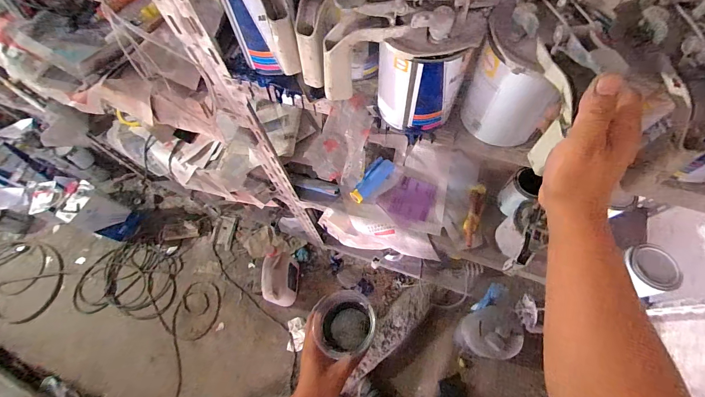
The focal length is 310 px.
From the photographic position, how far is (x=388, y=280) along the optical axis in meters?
1.474

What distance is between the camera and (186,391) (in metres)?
1.324

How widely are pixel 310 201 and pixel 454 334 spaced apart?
880 mm

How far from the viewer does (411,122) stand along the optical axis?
41.0 cm

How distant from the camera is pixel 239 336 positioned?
4.609 ft

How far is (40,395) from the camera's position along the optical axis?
4.400ft

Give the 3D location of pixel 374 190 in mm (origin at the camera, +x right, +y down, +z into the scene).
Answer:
(69, -24, 937)

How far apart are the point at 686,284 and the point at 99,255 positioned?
7.577 ft

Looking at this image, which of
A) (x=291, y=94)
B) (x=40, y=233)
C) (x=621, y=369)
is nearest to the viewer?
(x=621, y=369)

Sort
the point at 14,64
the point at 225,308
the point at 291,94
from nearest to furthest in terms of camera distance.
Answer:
the point at 291,94 → the point at 14,64 → the point at 225,308

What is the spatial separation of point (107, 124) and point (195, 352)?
104.2 centimetres

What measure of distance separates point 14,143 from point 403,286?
7.110 ft

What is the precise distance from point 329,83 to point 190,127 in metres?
0.515

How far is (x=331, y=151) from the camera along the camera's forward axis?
449 mm

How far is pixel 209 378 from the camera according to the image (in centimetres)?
134.3

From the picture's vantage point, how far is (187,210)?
163.5 cm

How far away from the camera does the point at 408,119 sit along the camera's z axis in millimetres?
409

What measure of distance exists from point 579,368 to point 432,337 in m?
1.167

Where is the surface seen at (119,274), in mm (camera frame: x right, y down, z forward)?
(-1167, 382, 1542)

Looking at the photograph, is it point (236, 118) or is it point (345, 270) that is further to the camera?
point (345, 270)

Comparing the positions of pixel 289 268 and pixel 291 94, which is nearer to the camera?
pixel 291 94

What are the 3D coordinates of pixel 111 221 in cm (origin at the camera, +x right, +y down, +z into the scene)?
(-130.3, 12.6, 166.7)

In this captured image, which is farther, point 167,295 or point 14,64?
point 167,295
